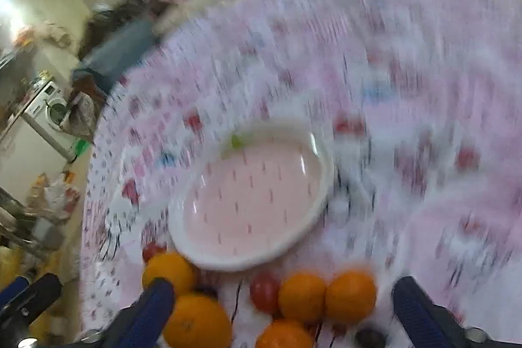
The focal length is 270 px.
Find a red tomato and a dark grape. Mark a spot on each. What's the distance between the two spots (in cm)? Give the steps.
Red tomato: at (265, 291), depth ≈ 21.7 cm
Dark grape: at (371, 339), depth ≈ 16.8 cm
Difference across the image ≈ 8.1 cm
Depth difference = 21.7 - 16.8 = 4.9 cm
Distance = √(difference across the image² + depth difference²) = √(8.1² + 4.9²) = 9.5 cm
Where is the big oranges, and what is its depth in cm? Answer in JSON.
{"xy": [197, 326], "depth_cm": 19.6}
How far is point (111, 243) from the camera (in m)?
0.321
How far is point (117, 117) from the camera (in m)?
0.484
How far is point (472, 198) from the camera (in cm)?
20.6
